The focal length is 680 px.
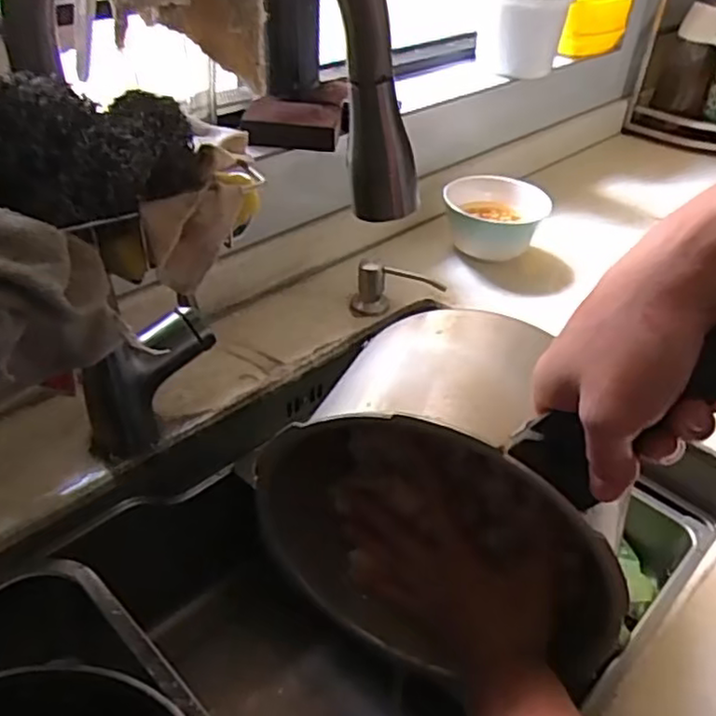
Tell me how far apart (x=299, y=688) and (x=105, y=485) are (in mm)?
260

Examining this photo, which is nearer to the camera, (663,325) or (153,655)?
(663,325)

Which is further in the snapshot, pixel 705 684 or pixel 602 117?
pixel 602 117

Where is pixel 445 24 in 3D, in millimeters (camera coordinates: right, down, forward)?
(309, -1180, 2389)

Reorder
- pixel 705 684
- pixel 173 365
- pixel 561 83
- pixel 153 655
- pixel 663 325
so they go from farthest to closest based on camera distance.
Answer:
pixel 561 83 → pixel 173 365 → pixel 153 655 → pixel 705 684 → pixel 663 325

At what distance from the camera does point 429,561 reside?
509 millimetres

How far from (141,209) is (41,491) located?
0.959 feet

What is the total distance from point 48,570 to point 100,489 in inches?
2.62

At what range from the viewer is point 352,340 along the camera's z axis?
2.272 feet

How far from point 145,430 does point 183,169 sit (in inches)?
10.37

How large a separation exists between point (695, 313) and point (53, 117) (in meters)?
0.296

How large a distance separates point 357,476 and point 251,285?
0.934ft

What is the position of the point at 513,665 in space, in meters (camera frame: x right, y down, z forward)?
(0.095, 0.188, 0.412)

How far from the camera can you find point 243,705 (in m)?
0.601

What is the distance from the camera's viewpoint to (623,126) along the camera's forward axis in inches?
47.83

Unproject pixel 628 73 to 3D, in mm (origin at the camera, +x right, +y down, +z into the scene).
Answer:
(478, -502, 1187)

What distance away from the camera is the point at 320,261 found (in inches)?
30.60

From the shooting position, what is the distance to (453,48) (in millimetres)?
994

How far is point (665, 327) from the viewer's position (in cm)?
27.3

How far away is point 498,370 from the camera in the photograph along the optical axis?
40.8 cm

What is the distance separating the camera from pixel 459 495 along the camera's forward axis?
0.508 meters

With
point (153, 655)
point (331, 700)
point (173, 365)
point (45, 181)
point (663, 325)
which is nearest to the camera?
point (663, 325)

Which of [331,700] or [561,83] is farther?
[561,83]
